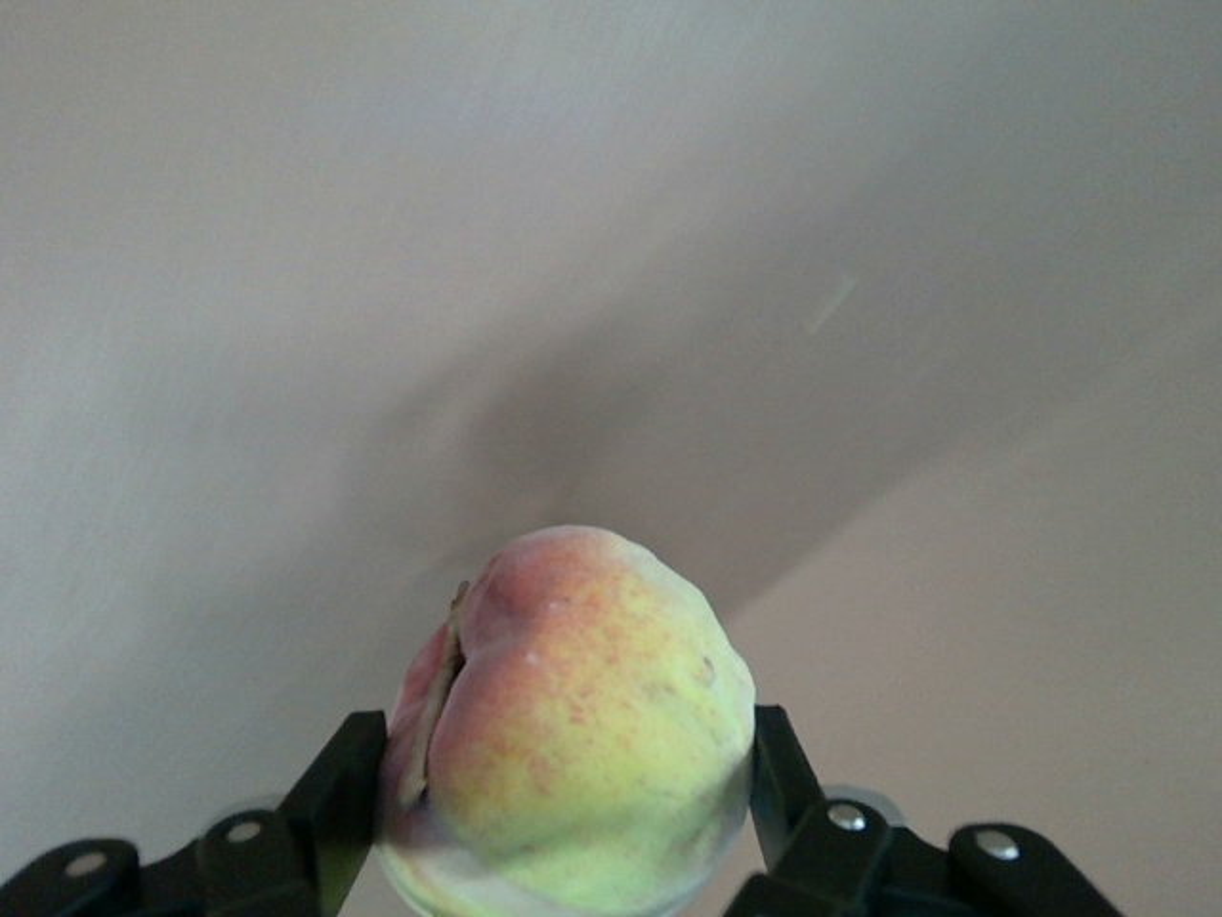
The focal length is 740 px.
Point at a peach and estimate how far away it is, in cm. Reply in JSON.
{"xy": [566, 765], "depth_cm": 11.4}
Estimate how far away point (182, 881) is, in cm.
10.3
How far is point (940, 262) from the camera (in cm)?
20.3
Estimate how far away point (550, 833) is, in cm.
11.4
